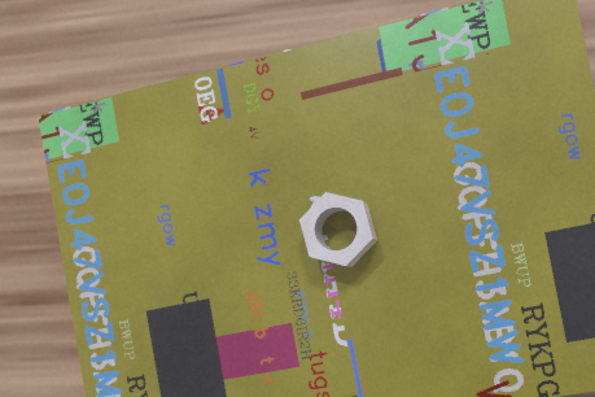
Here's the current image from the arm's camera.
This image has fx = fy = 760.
> How far is the book in front of your fingers, counting only the gripper's forward direction?
Options: 0.70 meters | 0.10 meters | 0.37 meters | 0.20 meters
0.20 meters
> how much further does the gripper need to advance to be level with the nut
Options: 0.20 meters | 0.13 meters
0.20 meters
> From the hand camera, give the spot at (392, 114)'s vertical offset from the gripper centerline.
Options: up by 0.04 meters | down by 0.04 meters
up by 0.04 meters
